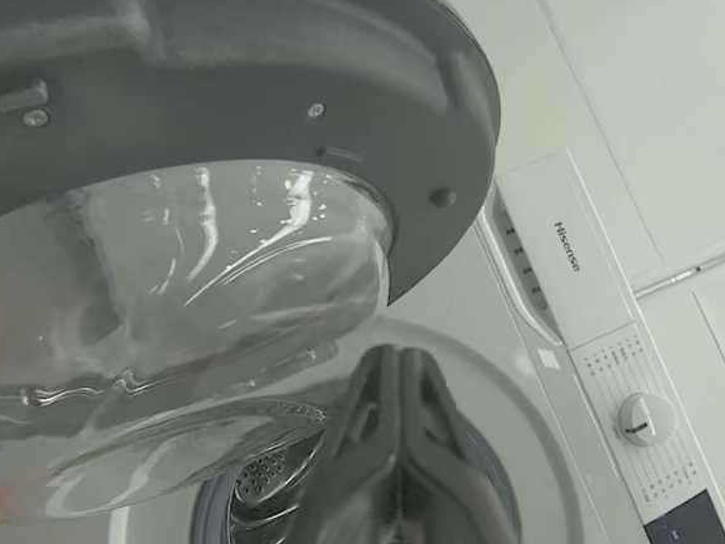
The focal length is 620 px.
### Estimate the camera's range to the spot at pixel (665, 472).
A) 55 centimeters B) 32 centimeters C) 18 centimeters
A) 55 centimeters

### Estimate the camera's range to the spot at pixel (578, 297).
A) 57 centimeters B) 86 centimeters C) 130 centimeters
A) 57 centimeters

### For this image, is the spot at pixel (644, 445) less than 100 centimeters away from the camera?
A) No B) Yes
B) Yes

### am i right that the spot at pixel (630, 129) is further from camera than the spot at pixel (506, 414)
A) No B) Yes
B) Yes

